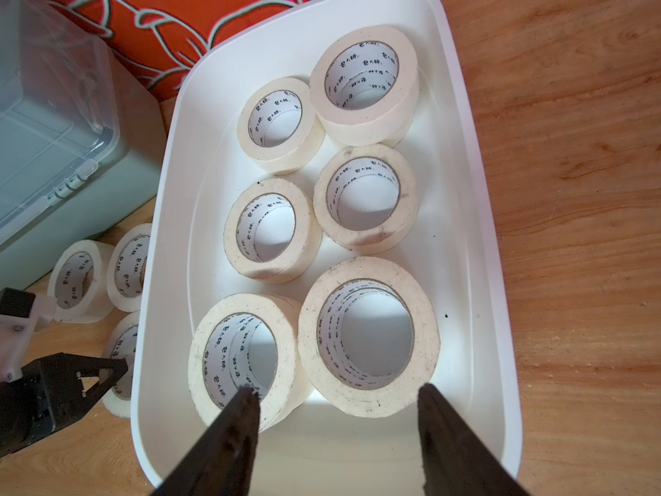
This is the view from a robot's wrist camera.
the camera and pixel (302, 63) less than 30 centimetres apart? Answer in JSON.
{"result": false}

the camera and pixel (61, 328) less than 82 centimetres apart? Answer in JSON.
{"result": true}

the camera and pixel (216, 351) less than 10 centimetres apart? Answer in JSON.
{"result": false}

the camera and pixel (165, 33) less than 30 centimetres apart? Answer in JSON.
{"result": false}

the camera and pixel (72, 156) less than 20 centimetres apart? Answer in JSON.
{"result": false}

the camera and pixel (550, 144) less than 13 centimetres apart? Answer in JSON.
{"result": false}

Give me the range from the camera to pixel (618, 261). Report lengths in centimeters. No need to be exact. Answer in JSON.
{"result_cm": 24}

